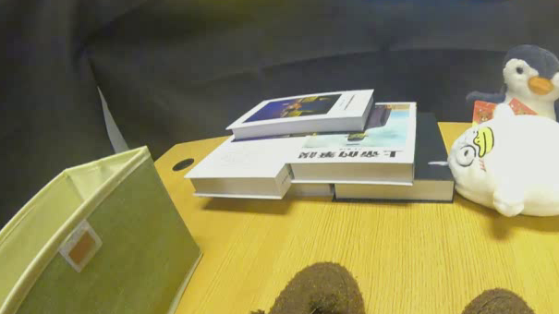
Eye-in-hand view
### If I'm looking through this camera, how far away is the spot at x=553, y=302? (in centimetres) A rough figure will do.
Around 16 cm.

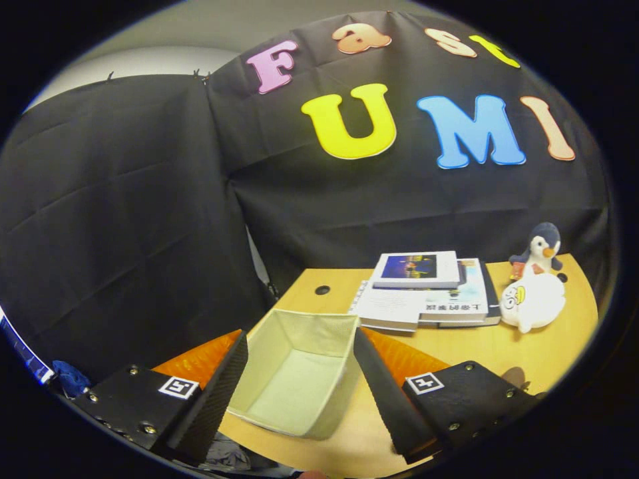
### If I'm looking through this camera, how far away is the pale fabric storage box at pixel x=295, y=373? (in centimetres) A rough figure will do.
Around 41 cm.

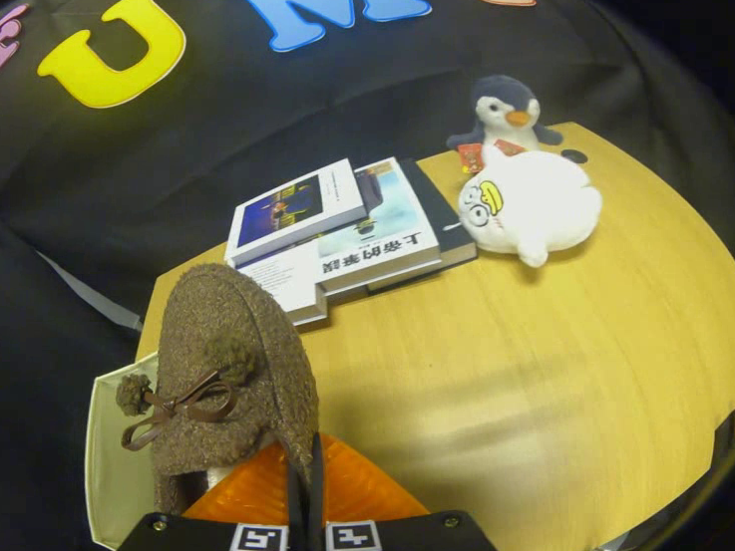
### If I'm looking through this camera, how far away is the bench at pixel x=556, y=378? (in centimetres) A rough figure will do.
Around 31 cm.

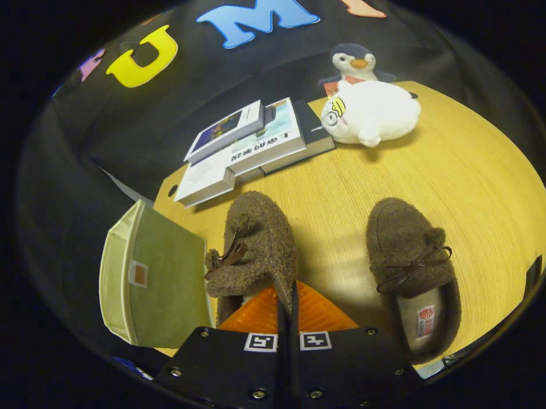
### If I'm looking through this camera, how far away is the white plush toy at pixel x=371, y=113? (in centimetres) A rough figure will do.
Around 24 cm.

